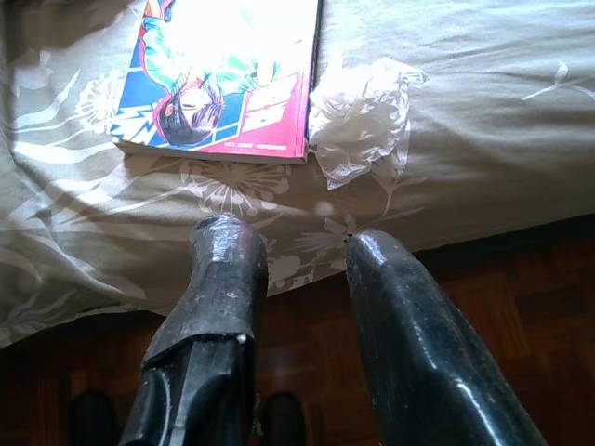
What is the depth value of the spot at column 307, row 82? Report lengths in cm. 29.0 centimeters
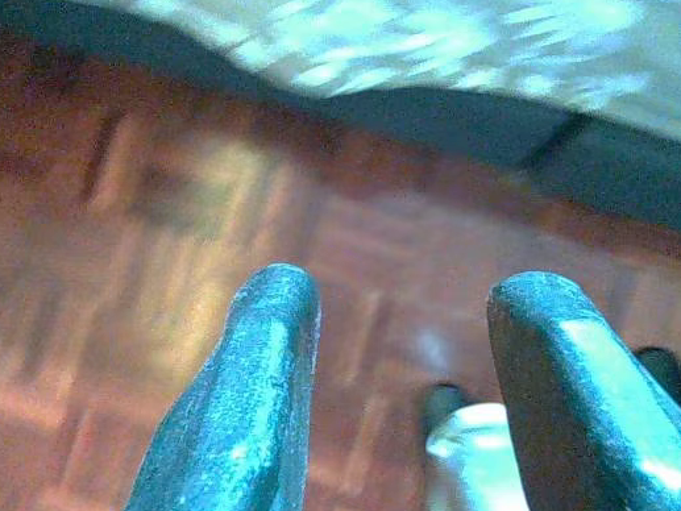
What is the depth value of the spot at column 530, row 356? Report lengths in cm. 8.1 centimeters
